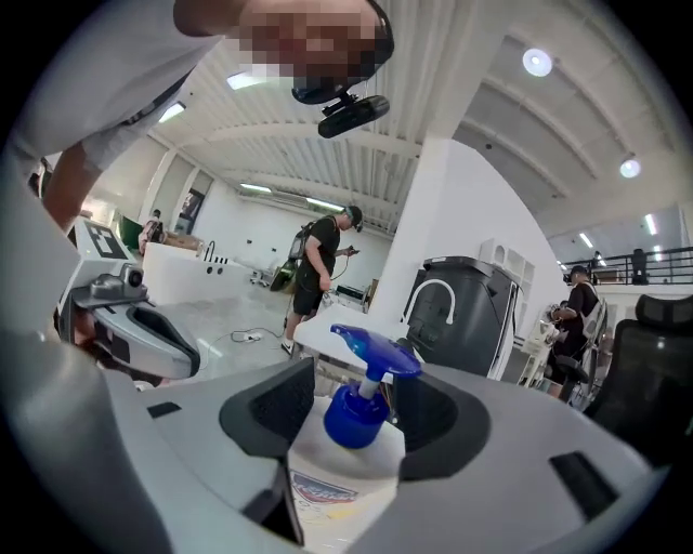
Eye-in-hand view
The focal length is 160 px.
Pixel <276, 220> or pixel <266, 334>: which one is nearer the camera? pixel <266, 334>
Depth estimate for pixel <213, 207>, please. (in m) 4.10
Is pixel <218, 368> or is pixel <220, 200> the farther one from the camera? pixel <220, 200>
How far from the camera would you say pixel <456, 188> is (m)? 1.96
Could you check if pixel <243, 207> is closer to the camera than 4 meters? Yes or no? no
